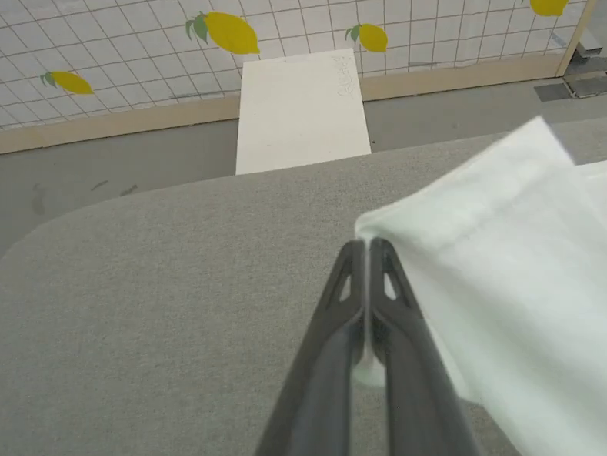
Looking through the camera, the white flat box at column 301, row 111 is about 0.68 m away.
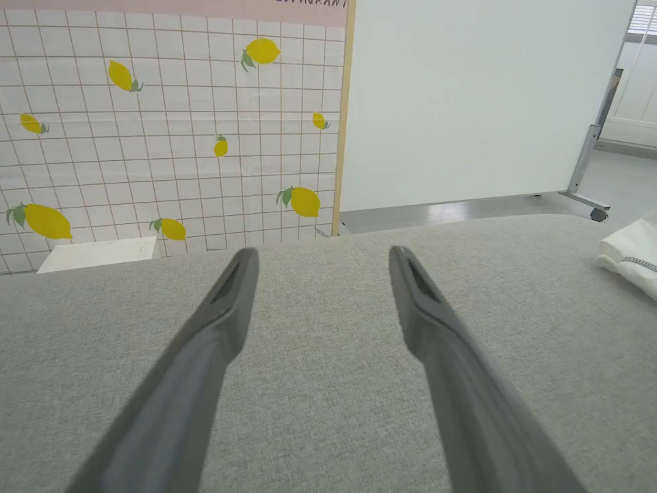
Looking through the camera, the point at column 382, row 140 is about 1.08 m away.
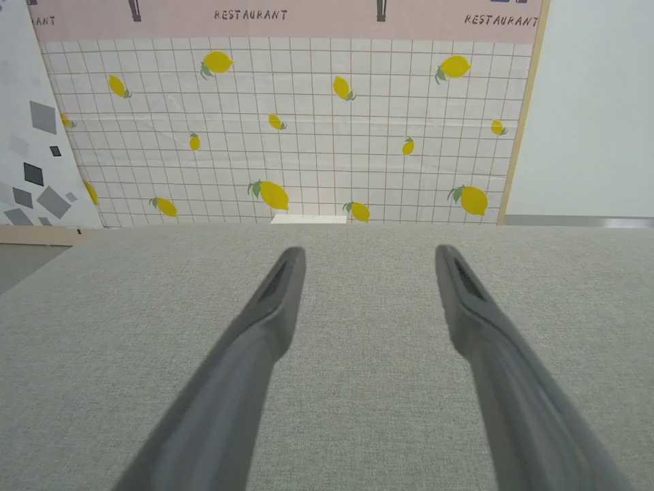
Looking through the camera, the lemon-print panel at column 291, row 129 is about 0.92 m away.
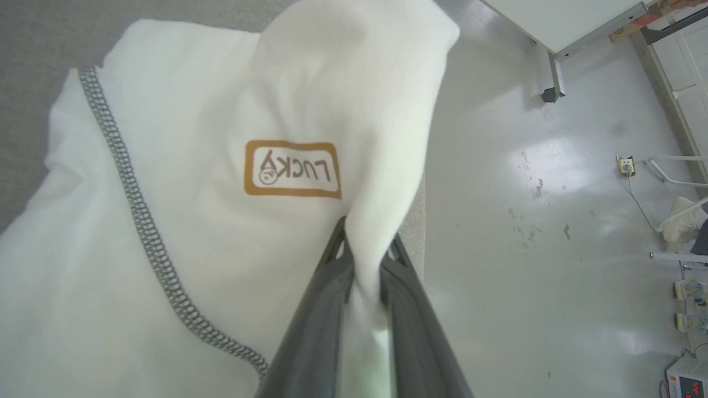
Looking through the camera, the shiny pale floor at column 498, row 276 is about 0.80 m away.
